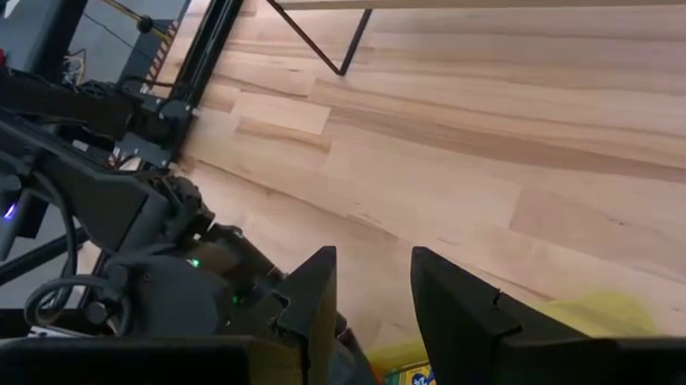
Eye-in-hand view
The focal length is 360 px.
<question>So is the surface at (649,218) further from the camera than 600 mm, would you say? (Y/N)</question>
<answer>N</answer>
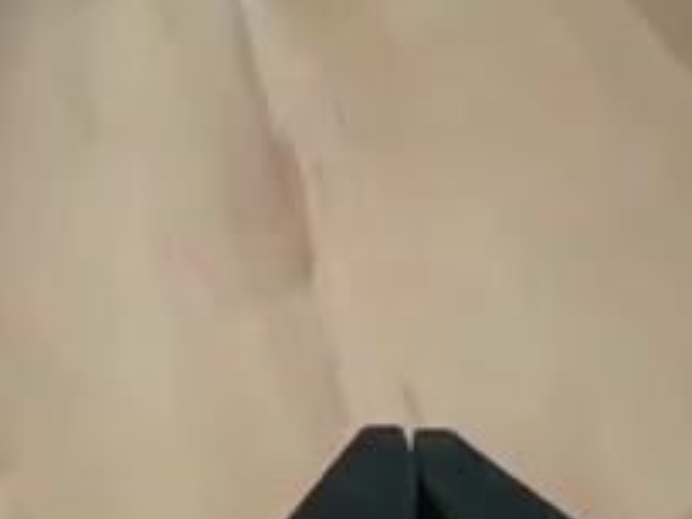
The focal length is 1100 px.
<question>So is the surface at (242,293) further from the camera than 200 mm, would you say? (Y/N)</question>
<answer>Y</answer>
